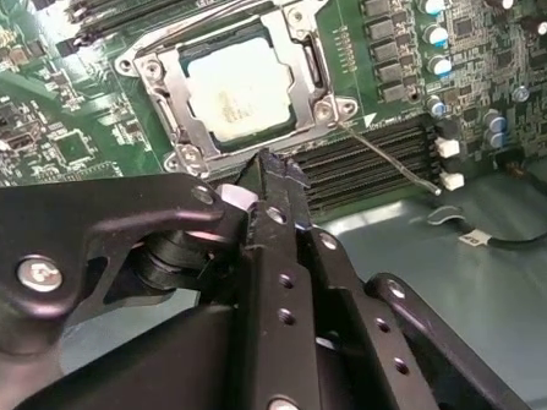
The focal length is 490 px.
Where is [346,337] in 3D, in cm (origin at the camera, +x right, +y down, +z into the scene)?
(1.4, 2.5, 9.3)

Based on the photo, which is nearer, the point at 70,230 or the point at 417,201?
the point at 70,230

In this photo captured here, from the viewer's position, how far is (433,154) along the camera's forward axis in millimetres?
247

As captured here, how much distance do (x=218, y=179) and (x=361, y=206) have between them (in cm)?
8.1

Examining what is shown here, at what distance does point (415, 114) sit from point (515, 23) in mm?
58

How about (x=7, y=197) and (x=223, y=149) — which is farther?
(x=223, y=149)

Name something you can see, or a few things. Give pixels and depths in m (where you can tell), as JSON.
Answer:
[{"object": "thin wire lever", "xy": [403, 169]}, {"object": "cpu cover", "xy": [169, 88], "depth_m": 0.224}]

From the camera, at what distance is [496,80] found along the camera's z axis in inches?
9.50

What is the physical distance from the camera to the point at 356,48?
0.745 feet

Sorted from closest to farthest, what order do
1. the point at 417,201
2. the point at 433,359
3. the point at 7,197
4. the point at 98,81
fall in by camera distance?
the point at 7,197 < the point at 433,359 < the point at 98,81 < the point at 417,201

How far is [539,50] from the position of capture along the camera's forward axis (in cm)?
23.5

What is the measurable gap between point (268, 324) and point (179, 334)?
0.56 inches

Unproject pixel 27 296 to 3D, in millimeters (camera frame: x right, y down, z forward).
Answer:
(-33, 12, 62)

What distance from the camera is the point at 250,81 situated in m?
0.22

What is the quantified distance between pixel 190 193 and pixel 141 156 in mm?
151

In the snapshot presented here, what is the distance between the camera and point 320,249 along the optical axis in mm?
120

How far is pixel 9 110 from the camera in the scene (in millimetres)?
229

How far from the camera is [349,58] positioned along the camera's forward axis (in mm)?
229
